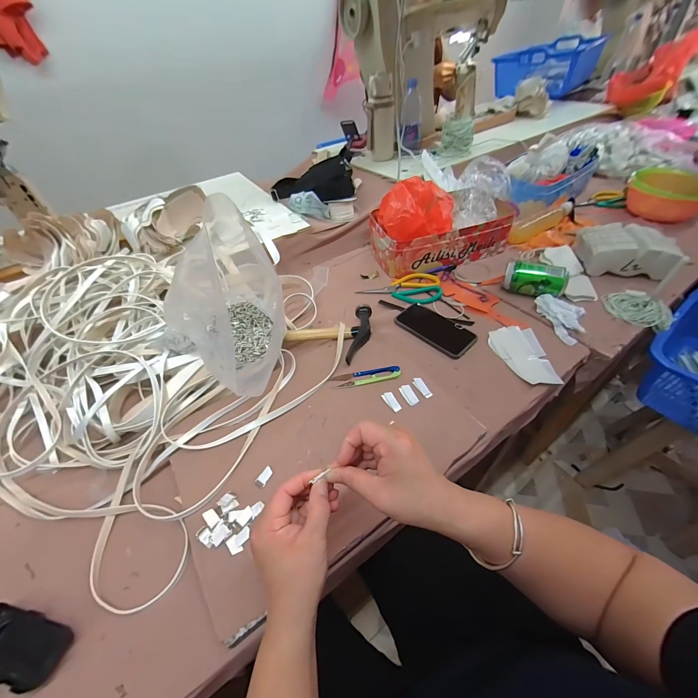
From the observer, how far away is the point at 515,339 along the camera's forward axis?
1.927ft

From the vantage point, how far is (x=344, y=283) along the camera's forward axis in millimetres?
753

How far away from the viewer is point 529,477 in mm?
1056

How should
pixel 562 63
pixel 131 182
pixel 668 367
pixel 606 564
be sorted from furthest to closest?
1. pixel 131 182
2. pixel 562 63
3. pixel 668 367
4. pixel 606 564

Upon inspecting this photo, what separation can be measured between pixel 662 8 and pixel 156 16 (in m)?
2.25

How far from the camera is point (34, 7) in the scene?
1.22 metres

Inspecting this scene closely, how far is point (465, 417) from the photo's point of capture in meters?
0.47

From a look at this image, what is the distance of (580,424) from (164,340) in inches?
54.07

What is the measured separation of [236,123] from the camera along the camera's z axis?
2.00 metres

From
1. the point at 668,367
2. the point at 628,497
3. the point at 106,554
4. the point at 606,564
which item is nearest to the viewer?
the point at 606,564

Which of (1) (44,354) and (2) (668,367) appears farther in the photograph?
(2) (668,367)

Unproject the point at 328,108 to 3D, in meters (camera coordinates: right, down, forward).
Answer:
(-0.114, -1.354, 1.757)

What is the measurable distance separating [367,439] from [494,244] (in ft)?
2.19

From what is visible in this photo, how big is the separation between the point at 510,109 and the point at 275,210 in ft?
3.58

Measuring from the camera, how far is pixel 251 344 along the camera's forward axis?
558mm

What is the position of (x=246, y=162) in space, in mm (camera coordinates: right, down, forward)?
(-708, -1291, 2161)

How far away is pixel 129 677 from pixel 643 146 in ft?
5.31

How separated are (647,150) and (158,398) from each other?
1.46m

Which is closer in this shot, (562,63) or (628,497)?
(628,497)

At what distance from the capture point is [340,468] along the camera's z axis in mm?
294

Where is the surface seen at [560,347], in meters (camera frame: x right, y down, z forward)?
(0.393, -0.003, 0.580)

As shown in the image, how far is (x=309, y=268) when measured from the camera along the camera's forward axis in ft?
2.65

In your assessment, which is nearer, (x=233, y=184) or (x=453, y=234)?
(x=453, y=234)
